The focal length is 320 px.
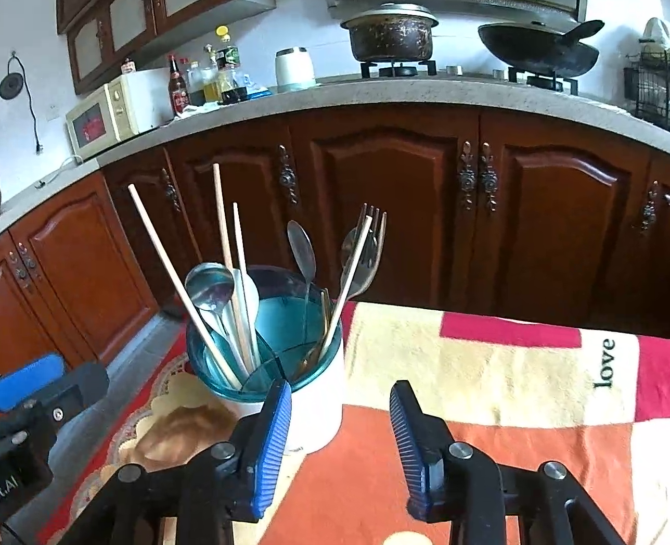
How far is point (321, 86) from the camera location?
57.4cm

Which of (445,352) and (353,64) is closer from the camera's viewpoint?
(445,352)

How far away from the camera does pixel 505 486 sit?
59mm

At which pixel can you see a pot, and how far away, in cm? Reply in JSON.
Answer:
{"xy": [393, 36], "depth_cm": 60.8}

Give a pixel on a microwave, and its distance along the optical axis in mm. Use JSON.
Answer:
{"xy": [109, 114], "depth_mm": 958}

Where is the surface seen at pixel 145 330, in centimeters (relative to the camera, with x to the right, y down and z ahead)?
(-82.1, 22.9, 120.0)

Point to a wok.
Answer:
(538, 51)

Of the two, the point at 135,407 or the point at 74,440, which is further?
the point at 74,440

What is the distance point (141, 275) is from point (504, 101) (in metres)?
1.332

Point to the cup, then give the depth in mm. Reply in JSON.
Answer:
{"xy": [317, 423], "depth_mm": 237}

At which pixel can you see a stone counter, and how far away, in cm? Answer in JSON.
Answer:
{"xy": [437, 96], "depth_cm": 51.0}

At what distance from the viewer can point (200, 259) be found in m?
0.983

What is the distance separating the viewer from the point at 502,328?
295mm

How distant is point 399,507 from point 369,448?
0.065m

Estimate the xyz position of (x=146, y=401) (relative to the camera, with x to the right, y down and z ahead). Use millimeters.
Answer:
(-245, 159, 340)

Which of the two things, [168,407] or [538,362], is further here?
[168,407]

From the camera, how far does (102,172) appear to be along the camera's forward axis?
0.910 meters

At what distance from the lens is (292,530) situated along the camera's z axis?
7.90 inches

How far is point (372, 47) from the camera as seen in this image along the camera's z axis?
0.652 m

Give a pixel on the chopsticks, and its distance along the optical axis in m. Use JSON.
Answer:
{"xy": [168, 263], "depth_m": 0.226}

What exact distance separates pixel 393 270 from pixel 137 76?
1.248 metres

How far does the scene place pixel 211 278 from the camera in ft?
0.773

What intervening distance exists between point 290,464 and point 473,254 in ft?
1.959
